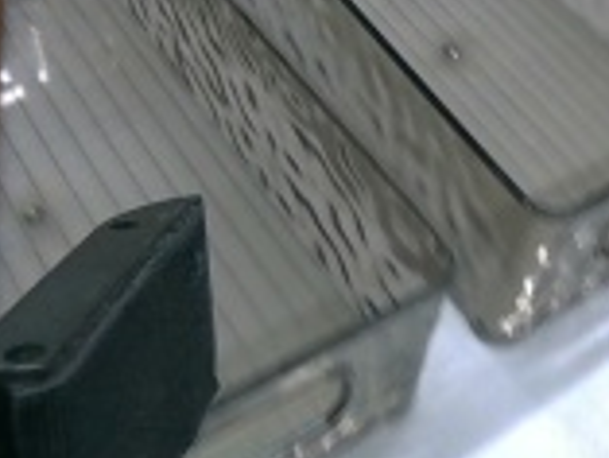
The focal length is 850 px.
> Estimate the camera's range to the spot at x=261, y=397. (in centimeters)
19.7 centimetres
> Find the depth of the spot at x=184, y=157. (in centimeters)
33.1 centimetres
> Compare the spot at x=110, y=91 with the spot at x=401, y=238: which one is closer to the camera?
the spot at x=401, y=238
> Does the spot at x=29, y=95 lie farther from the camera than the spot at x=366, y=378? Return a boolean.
true
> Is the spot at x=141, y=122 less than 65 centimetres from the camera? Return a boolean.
true
